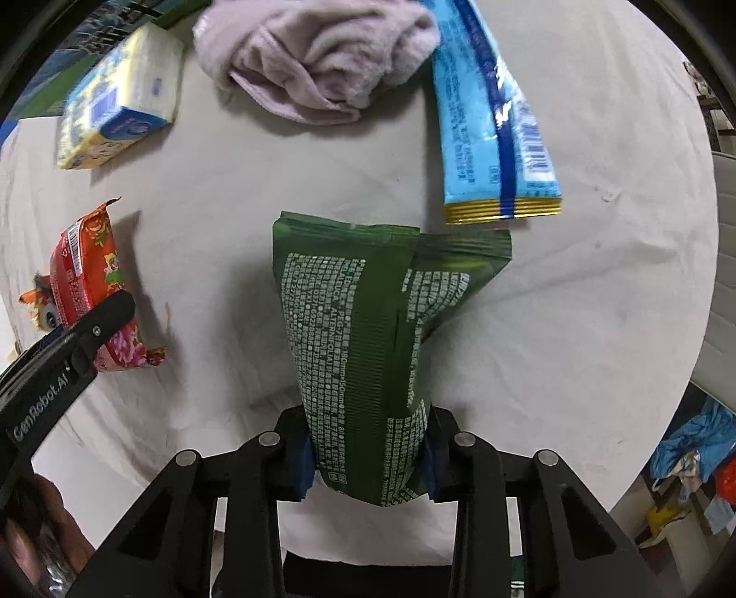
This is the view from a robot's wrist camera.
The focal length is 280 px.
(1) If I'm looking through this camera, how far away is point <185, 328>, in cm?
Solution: Relative to the camera, point <185, 328> sits at a depth of 12.5 cm.
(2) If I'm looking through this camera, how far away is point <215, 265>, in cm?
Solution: Relative to the camera, point <215, 265> sits at a depth of 11.5 cm.
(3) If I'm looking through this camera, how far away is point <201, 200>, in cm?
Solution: Relative to the camera, point <201, 200> sits at a depth of 10.8 cm.
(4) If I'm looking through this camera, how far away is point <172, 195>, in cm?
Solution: Relative to the camera, point <172, 195> sits at a depth of 10.9 cm.
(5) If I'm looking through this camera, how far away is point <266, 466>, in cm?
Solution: Relative to the camera, point <266, 466> sits at a depth of 6.7 cm.
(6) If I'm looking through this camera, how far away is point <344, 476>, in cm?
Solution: Relative to the camera, point <344, 476> sits at a depth of 8.4 cm.
